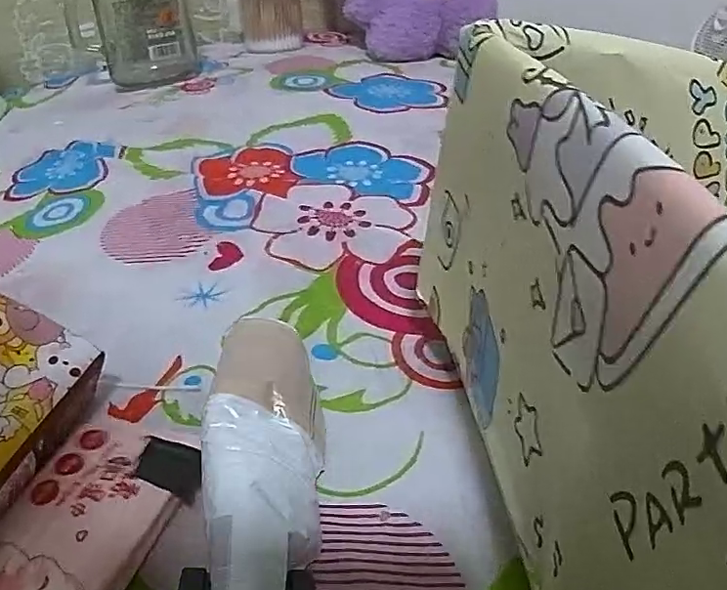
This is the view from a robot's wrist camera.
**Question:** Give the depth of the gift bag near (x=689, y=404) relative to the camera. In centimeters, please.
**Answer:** Around 6.4 cm.

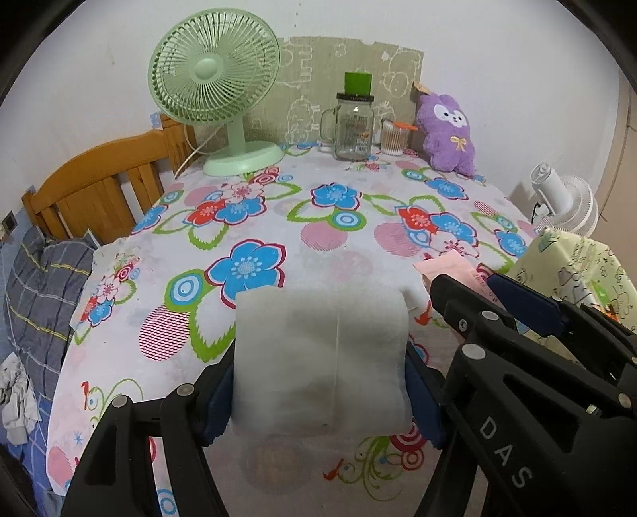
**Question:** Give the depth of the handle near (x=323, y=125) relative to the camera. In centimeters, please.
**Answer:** Around 50.9 cm.

